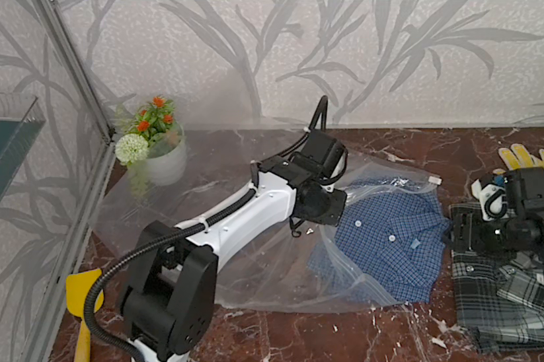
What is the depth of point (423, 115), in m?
1.252
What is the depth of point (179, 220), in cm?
105.4
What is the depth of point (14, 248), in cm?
91.4
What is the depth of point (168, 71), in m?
1.134
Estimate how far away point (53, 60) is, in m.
1.048
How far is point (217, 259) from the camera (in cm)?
51.7
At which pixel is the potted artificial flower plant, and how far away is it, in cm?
(155, 151), 100.7 cm
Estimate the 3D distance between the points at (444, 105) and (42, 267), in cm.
98.6
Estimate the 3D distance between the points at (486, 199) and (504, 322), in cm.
23.6
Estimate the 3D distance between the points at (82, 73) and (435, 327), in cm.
93.4
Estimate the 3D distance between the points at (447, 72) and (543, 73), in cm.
22.8
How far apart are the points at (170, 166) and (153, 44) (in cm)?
27.7
